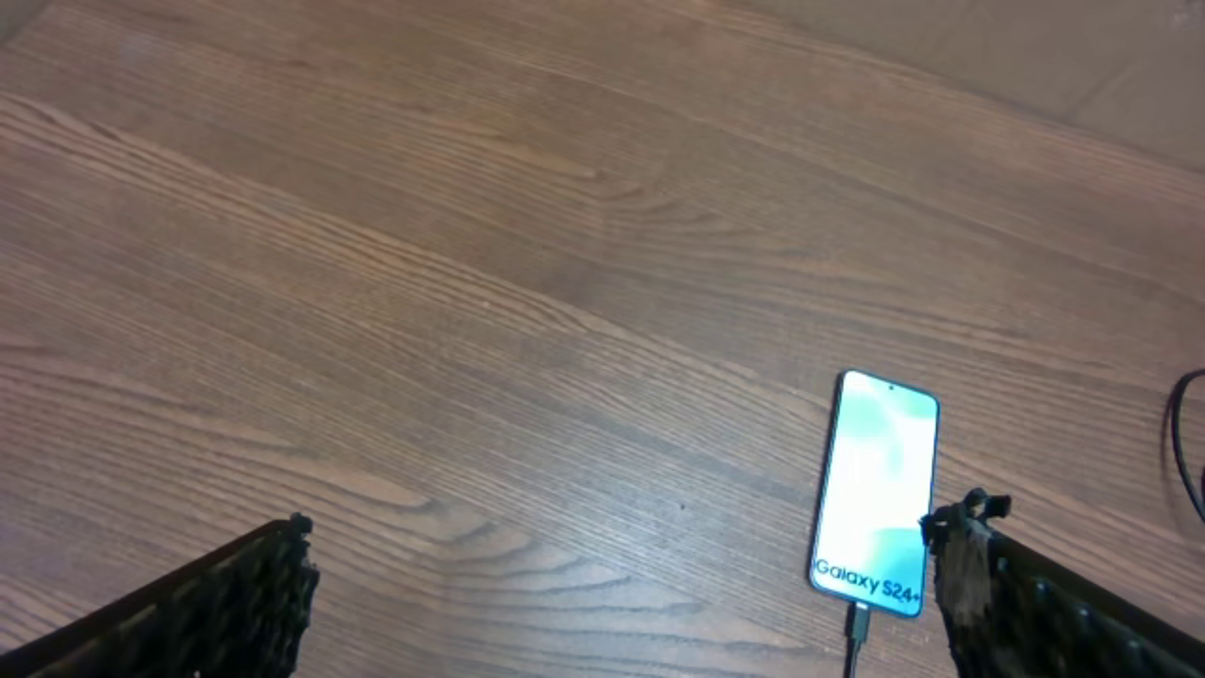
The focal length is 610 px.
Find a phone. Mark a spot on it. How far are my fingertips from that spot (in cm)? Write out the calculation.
Where the fingertips would meet: at (597, 557), depth ≈ 9.5 cm
Phone: at (876, 500), depth ≈ 41.6 cm
Ahead = object depth - fingertip depth = 41.6 - 9.5 = 32.1 cm
Right of the fingertips ≈ 18.7 cm
Down from the fingertips ≈ 7.5 cm
Total distance = √(ahead² + right² + down²) = √(32.1² + 18.7² + 7.5²) = 37.9 cm
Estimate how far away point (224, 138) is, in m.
0.466
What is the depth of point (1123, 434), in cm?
46.5
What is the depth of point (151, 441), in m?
0.379
